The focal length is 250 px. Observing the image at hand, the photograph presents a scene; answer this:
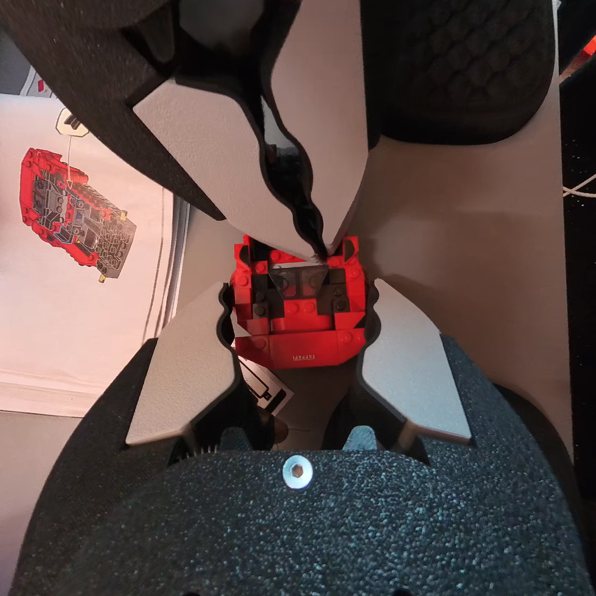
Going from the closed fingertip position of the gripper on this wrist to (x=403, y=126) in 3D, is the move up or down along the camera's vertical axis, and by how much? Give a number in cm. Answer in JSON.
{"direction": "up", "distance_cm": 9.9}

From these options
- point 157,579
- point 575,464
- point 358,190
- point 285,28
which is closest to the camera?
point 157,579

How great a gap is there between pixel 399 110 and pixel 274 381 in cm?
18.0

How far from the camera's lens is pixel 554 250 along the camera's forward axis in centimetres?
15.4

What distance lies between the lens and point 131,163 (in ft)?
0.25

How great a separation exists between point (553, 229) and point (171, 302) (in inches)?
9.49

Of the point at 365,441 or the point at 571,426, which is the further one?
the point at 571,426

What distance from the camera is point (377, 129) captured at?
82mm

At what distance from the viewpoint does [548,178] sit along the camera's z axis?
0.16 meters

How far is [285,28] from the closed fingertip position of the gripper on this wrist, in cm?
10.1

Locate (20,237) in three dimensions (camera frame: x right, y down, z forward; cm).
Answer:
(-17.2, -3.7, 15.5)

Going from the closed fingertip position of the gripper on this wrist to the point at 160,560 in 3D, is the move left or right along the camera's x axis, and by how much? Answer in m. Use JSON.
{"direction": "left", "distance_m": 0.021}

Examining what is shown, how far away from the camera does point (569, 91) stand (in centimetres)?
17.7

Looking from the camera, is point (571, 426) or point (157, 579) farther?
point (571, 426)

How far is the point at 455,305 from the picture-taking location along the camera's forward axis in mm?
150

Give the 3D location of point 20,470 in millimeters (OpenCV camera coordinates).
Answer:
(-155, 97, 140)

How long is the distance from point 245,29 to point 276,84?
0.02 m

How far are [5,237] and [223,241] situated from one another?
13.5cm

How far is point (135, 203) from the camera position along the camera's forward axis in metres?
0.15

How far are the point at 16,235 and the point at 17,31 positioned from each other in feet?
0.51

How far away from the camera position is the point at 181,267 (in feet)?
0.51

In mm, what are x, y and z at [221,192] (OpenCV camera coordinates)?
(-27, -37, 88)

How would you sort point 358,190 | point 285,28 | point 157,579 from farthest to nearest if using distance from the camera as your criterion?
point 358,190 → point 285,28 → point 157,579

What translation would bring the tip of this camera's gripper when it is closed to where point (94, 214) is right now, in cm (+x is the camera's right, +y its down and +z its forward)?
(-12.3, -4.2, 0.7)

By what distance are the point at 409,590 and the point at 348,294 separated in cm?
9.9

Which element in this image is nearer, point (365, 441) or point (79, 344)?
point (365, 441)

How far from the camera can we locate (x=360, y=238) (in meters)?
0.16
